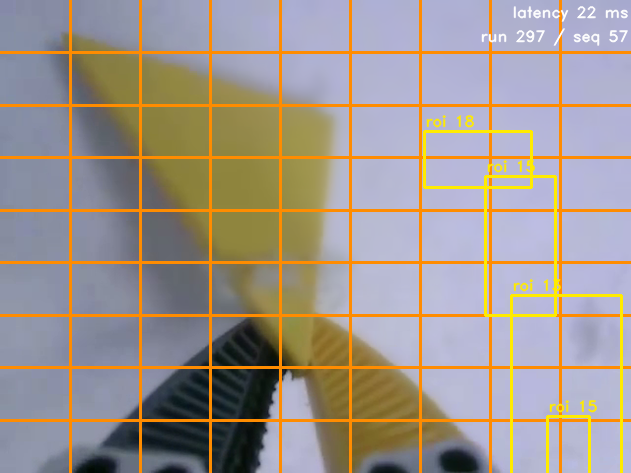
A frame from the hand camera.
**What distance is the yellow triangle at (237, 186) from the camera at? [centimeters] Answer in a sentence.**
Judging by eye, the yellow triangle at (237, 186) is 11.2 cm from the camera.

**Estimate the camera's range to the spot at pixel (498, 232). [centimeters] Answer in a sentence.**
The estimated depth of the spot at pixel (498, 232) from the camera is 14.2 cm.

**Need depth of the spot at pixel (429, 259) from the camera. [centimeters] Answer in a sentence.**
From the viewpoint of this photo, the spot at pixel (429, 259) is 13.7 cm away.

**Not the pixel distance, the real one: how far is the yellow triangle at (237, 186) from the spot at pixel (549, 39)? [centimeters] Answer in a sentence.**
distance from the yellow triangle at (237, 186) to the spot at pixel (549, 39) is roughly 11.1 cm

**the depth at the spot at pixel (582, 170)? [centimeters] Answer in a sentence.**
The spot at pixel (582, 170) appears at a camera distance of 14.8 cm.

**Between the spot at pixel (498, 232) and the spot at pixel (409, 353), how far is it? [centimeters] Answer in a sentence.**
The Euclidean distance from the spot at pixel (409, 353) to the spot at pixel (498, 232) measures 4.8 cm.

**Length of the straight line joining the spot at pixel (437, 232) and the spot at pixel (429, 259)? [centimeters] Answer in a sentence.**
From the spot at pixel (437, 232) to the spot at pixel (429, 259) it is 0.9 cm.

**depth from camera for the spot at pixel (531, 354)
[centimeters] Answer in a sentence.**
The camera sees the spot at pixel (531, 354) at a depth of 14.7 cm.

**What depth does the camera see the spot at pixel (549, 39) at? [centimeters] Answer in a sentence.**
Measured from the camera, the spot at pixel (549, 39) is 14.2 cm away.

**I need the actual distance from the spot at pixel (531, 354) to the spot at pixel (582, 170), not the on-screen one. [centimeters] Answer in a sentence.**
The distance from the spot at pixel (531, 354) to the spot at pixel (582, 170) is 6.3 cm.

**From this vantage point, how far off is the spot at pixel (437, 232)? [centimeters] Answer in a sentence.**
The distance from the camera to the spot at pixel (437, 232) is 13.7 cm.

